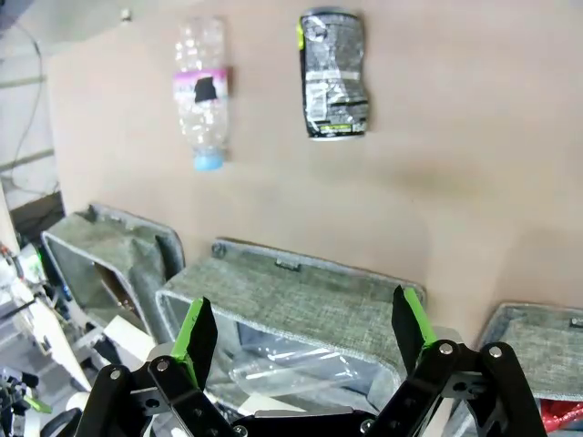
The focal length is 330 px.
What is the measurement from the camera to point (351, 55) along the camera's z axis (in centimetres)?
24.8

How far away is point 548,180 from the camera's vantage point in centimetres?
22.7

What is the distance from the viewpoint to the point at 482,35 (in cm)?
21.4

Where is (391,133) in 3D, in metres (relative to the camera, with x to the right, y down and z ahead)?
(0.093, -0.086, 0.293)

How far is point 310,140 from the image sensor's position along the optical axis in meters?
0.341

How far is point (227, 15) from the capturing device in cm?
32.6

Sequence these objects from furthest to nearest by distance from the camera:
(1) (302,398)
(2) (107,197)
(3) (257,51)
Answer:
(2) (107,197) > (1) (302,398) > (3) (257,51)

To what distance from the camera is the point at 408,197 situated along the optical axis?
0.307m

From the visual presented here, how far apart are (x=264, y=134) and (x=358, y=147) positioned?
0.369 feet

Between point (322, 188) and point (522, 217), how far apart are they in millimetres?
208

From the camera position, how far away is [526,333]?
0.789 feet

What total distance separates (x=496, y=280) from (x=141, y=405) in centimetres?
32.0

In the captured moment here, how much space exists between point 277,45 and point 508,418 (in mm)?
358

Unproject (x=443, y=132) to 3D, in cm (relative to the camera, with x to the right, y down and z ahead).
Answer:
(13.5, -8.3, 26.7)

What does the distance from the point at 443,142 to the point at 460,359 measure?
229 millimetres

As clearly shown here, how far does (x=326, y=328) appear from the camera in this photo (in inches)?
10.83

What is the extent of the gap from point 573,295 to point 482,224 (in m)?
0.131

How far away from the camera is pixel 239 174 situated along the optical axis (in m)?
0.409

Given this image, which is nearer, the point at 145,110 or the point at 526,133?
the point at 526,133

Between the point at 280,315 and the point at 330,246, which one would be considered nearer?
the point at 280,315

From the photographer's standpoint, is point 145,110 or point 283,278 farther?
point 145,110

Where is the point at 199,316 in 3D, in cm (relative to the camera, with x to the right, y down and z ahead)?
(-3.7, 3.7, 12.7)

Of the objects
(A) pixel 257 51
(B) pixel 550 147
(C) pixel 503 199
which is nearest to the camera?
(B) pixel 550 147
